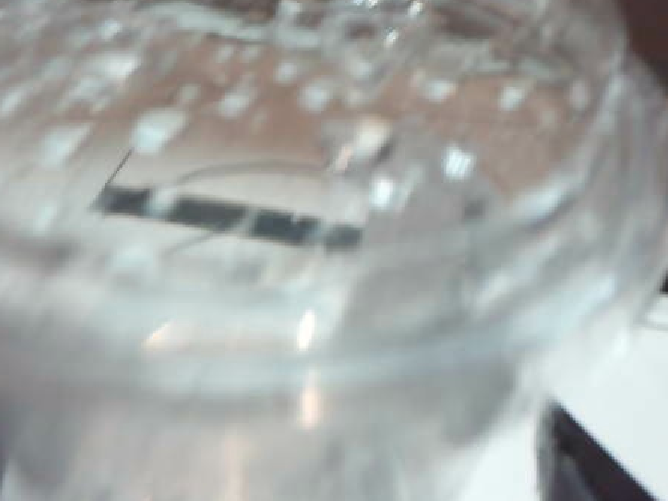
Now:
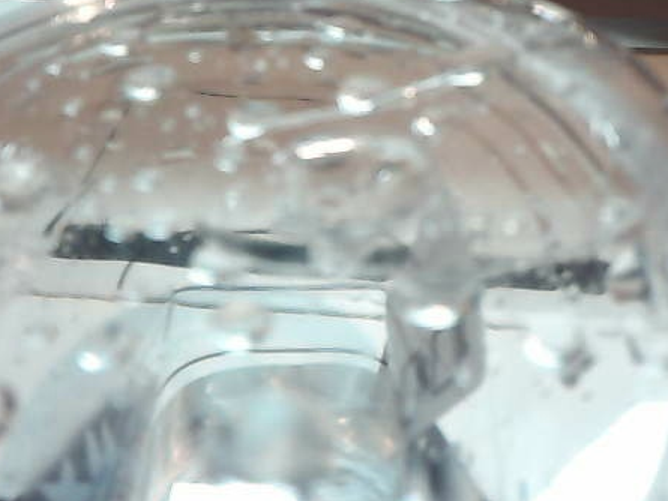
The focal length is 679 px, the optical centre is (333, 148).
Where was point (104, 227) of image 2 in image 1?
[143, 191]
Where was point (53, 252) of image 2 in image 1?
[97, 207]
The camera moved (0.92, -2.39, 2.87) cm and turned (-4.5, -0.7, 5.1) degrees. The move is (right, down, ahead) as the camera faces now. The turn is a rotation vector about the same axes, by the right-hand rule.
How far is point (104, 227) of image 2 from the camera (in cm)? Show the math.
Same point in image 1: (143, 191)
Lens distortion: small
Corrected for the turn = (143, 191) rotated by (4.5, 0.7, -5.1) degrees = (155, 154)
Disparity in y = 154 - 227 = -73 px
Pixels from centre = 154 - 148 = 6 px
Depth = (focal length * move down - pixels from centre * move ahead) / disparity = (679 * (-2.39) - 6 * 2.87) / (-73) = (-1622.81 - 17.22) / (-73) = -1640.03 / (-73) = 22.5 cm
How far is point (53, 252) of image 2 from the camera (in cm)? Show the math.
Same point in image 1: (97, 207)
Lens distortion: small
Corrected for the turn = (97, 207) rotated by (4.5, 0.7, -5.1) degrees = (111, 174)
Disparity in y = 174 - 252 = -78 px
Pixels from centre = 174 - 148 = 26 px
Depth = (focal length * move down - pixels from centre * move ahead) / disparity = (679 * (-2.39) - 26 * 2.87) / (-78) = (-1622.81 - 74.62) / (-78) = -1697.43 / (-78) = 21.8 cm
